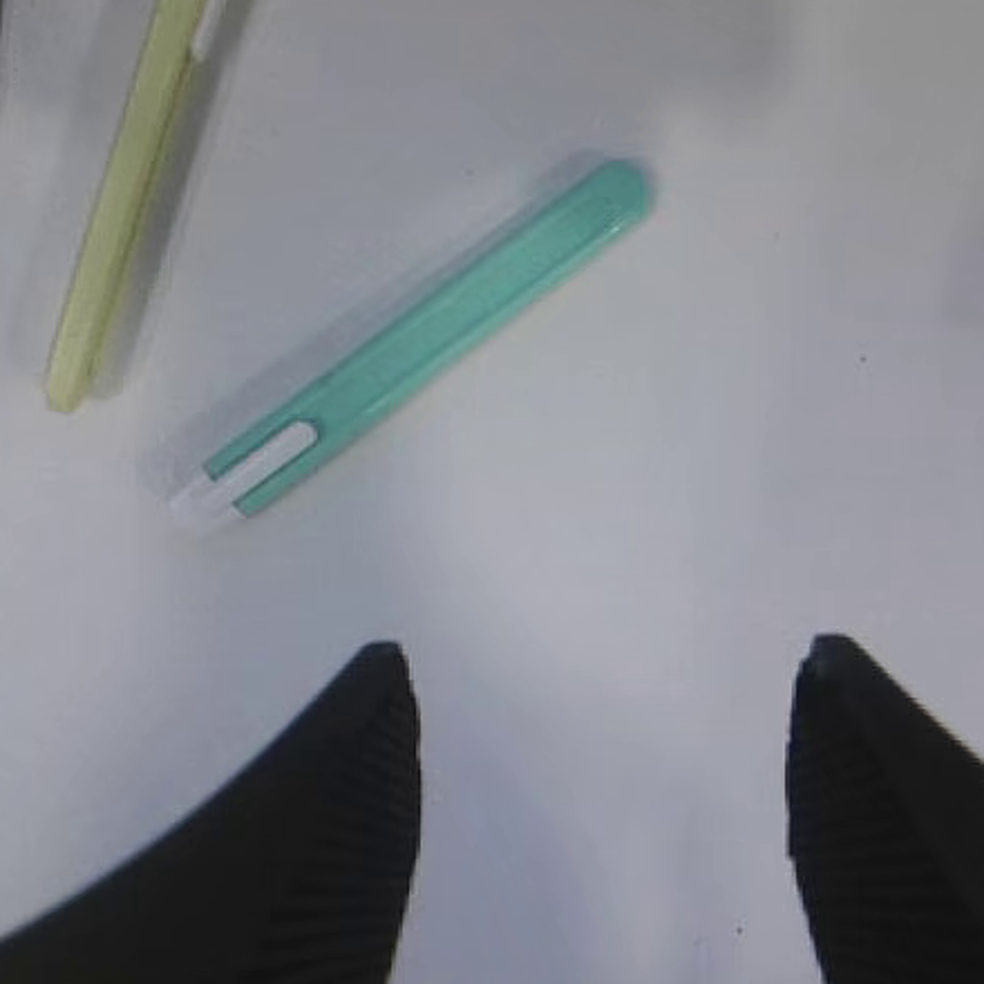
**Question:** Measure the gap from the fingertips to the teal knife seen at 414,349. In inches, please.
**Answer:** 5.5

